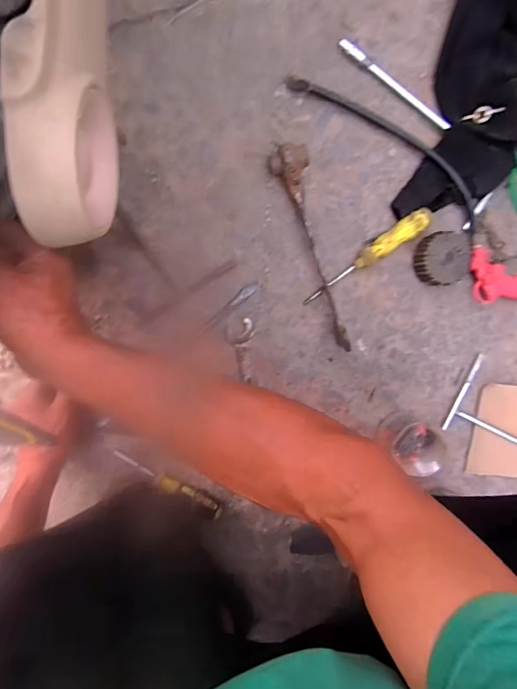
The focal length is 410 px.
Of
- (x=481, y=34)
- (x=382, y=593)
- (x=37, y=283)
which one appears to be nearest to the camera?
(x=382, y=593)

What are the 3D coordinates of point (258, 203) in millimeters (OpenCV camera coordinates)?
(0, -191, 551)

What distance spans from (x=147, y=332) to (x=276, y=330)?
0.587ft

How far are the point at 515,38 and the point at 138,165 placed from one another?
0.523 meters

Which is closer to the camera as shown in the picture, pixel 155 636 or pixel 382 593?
pixel 382 593

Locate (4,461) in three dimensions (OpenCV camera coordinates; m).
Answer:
(-0.351, 0.163, 0.563)

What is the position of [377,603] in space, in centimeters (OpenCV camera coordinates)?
(6.9, 15.0, 23.6)

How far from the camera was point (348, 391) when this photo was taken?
0.596 meters

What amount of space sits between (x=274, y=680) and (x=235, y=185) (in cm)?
52.0

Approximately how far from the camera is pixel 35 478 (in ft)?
1.525

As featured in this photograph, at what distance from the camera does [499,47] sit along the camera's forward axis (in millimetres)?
536

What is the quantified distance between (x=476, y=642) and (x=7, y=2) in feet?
1.370

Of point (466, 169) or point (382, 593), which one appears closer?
point (382, 593)

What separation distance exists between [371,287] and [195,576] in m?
0.476

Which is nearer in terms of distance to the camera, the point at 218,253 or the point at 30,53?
the point at 30,53

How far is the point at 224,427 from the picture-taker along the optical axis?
561mm

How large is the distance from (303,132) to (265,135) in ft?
0.169

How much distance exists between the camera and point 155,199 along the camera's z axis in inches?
21.49

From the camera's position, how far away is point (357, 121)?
1.820ft

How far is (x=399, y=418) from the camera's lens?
58.5 centimetres

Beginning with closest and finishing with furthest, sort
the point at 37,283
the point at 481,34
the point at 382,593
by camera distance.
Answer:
the point at 382,593 < the point at 37,283 < the point at 481,34

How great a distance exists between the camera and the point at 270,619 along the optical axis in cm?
60.1

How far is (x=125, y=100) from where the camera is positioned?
52.9 cm
